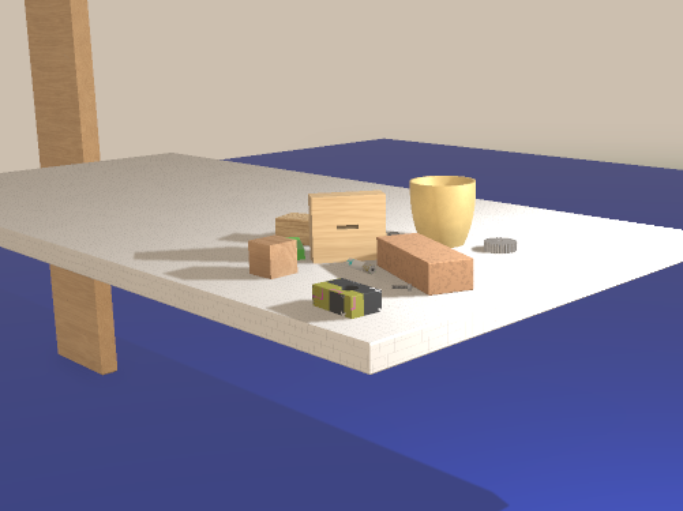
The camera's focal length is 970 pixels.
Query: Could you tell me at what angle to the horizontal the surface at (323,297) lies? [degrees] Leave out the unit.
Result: 90
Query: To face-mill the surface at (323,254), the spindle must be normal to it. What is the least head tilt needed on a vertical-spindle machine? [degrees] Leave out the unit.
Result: 90
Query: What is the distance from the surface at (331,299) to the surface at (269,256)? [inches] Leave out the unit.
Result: 5.9
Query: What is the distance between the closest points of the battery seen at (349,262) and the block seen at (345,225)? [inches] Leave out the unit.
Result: 0.9
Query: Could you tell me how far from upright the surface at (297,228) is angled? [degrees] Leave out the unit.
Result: 1
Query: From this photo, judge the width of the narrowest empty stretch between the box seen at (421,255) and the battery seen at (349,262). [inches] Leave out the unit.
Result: 0.6
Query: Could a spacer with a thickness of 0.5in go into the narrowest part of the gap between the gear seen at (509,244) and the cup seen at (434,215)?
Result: yes
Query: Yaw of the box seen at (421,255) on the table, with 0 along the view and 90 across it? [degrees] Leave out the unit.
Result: 20
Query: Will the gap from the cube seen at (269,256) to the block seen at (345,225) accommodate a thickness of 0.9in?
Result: yes
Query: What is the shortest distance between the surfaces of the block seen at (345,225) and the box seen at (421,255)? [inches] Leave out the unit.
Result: 1.0
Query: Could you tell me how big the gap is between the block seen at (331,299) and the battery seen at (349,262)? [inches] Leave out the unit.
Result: 3.8
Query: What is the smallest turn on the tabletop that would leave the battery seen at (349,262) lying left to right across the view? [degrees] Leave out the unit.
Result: 56
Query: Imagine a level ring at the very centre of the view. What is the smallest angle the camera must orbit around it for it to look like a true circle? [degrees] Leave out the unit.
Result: 76
